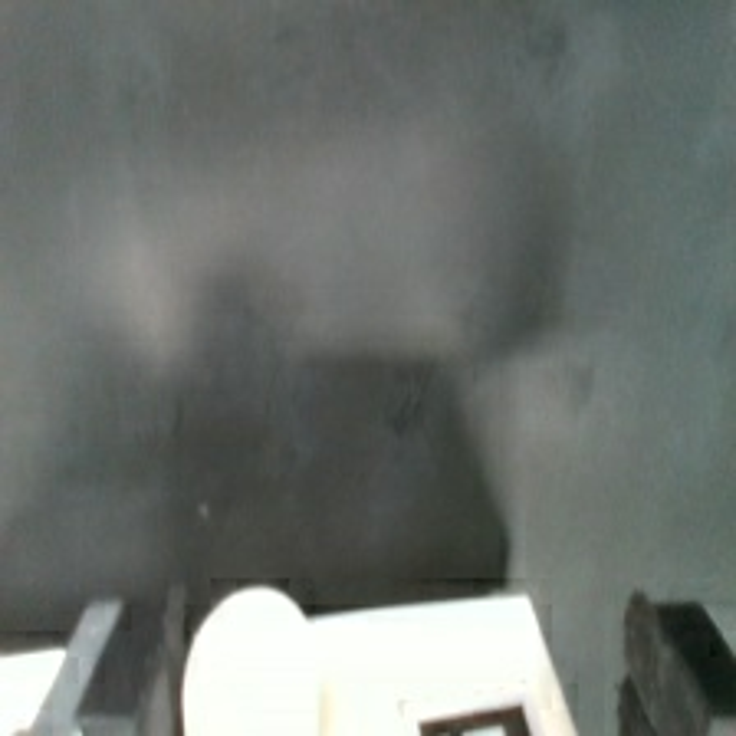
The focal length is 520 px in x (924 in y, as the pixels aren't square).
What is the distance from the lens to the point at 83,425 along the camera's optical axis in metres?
0.090

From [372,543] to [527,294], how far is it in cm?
4.2

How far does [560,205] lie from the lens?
9.5cm

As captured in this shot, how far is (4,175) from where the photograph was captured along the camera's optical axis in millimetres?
78

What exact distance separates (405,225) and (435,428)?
25mm

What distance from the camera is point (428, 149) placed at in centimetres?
8.8

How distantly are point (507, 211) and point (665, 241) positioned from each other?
3.3 cm

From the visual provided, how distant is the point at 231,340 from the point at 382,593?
0.045 metres

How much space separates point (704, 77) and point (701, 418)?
4.2 centimetres

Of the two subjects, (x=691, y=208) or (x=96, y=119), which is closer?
(x=96, y=119)

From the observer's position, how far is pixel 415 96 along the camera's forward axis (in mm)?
85

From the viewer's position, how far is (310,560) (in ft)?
0.345

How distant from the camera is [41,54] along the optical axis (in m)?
0.075

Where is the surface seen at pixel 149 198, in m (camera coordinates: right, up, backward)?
(-0.035, 0.015, -0.082)

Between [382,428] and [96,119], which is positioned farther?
[382,428]

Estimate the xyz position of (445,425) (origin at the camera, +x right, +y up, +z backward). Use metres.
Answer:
(0.014, -0.007, -0.102)

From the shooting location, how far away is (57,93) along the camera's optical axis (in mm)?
77

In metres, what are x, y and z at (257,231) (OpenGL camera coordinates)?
(-0.019, 0.012, -0.087)

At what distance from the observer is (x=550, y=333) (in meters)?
0.101
